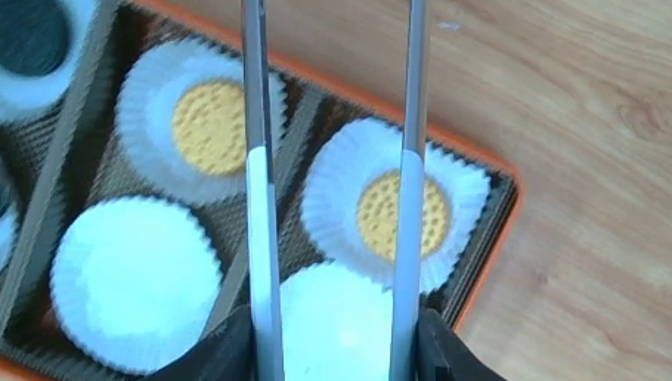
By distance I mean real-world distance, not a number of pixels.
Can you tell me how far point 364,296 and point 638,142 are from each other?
0.17 m

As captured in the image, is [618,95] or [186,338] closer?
[618,95]

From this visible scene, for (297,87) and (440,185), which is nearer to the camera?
(297,87)

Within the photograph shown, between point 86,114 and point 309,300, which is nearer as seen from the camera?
point 86,114

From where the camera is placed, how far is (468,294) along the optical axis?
30.0 centimetres

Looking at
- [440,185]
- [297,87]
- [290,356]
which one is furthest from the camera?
[290,356]

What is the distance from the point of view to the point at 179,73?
0.34 meters

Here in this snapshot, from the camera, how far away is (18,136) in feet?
1.14

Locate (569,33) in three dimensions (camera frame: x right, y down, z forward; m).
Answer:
(0.120, -0.080, 0.327)

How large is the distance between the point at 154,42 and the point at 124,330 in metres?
0.16

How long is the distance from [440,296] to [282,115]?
0.12m

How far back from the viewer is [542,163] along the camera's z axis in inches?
13.24

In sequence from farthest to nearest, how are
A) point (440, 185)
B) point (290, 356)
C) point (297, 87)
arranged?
1. point (290, 356)
2. point (440, 185)
3. point (297, 87)

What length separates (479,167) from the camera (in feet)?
1.03

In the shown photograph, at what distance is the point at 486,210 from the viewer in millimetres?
308

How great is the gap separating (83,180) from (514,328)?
248 millimetres

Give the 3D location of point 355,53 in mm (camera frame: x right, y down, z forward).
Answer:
(11, -71, 340)

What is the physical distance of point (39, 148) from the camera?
0.34 metres

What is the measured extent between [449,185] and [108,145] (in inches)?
7.09

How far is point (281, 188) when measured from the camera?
308 millimetres

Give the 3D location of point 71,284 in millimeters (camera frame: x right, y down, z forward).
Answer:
(-146, 52, 354)

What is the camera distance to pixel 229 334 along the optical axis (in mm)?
120

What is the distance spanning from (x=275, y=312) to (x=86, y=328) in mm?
259
